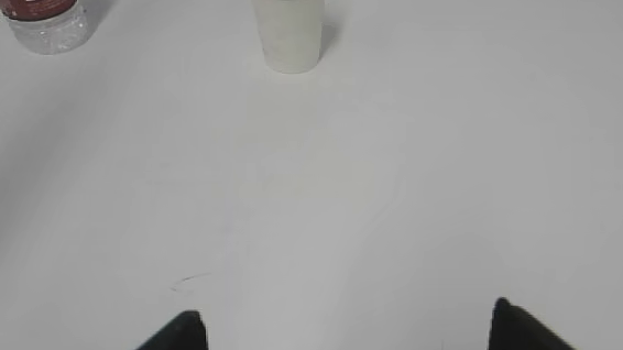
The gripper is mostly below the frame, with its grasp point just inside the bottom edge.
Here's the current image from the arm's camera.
vertical aim offset for the cup, gripper frame - Up by 5.3 cm
the cup offset from the gripper tips along pointing direction - 36.7 cm
sideways alignment to the cup - Left by 4.2 cm
